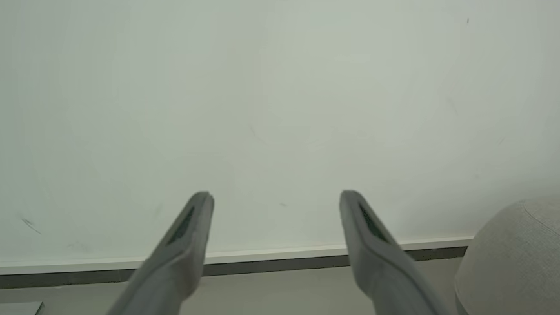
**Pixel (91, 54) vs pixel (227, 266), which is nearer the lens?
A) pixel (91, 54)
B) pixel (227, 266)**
A

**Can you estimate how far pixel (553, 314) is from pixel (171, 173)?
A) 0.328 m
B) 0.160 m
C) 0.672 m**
C

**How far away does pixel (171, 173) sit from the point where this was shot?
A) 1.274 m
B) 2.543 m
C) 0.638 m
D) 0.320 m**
C

